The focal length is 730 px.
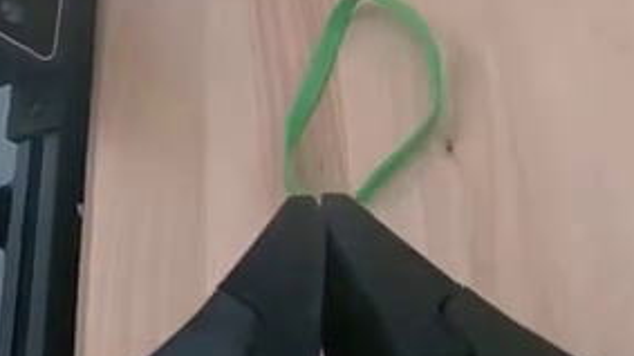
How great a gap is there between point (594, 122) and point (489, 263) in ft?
0.149

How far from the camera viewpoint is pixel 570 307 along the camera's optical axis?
0.183 metres

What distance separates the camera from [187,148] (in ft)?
0.774

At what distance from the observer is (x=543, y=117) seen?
0.654ft

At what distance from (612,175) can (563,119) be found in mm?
19

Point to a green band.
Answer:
(366, 92)

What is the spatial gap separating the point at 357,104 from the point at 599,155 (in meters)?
0.067

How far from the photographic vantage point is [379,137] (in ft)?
0.702

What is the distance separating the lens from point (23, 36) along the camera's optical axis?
0.237 metres

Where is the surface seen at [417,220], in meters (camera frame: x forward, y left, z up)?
(0.202, -0.027, -0.011)

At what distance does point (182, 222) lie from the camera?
0.748ft

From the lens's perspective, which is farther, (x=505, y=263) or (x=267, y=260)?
(x=505, y=263)

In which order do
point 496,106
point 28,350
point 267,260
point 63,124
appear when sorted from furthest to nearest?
1. point 63,124
2. point 28,350
3. point 496,106
4. point 267,260

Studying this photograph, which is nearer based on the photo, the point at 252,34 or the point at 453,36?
the point at 453,36

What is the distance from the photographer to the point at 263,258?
0.085 meters

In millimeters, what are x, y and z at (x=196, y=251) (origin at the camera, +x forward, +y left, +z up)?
(223, 37, -22)

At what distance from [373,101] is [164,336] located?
9.3 centimetres

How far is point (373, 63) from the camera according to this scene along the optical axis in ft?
0.728
